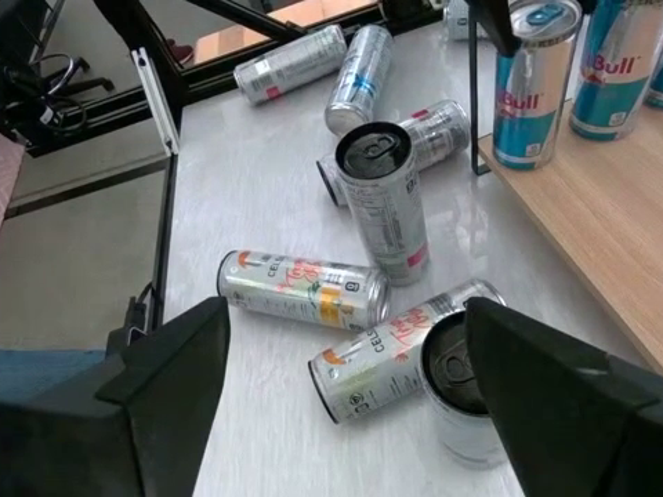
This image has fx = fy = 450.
Q1. From where the camera stands, is the point at (x=478, y=363) or the point at (x=445, y=93) closer?
A1. the point at (x=478, y=363)

Q2. From where the camera stands, is the point at (x=83, y=220) or the point at (x=514, y=436) closer?
A2. the point at (x=514, y=436)

Q3. From where the camera stands, is the point at (x=399, y=450) or the point at (x=90, y=26) closer?
A3. the point at (x=399, y=450)

Q4. Please report the distance between the lens and the point at (x=529, y=296). (Unit: cm) Round it. Write numbers in words.
A4. forty centimetres

Q5. The point at (x=478, y=363) and the point at (x=83, y=220): distance (cm)? Round it. Write numbers in words.
A5. two hundred one centimetres

Q6. Tell me the distance between the point at (x=514, y=436) and the point at (x=90, y=26). (Unit: cm) Round it. Write numbers in words.
A6. three hundred seventeen centimetres

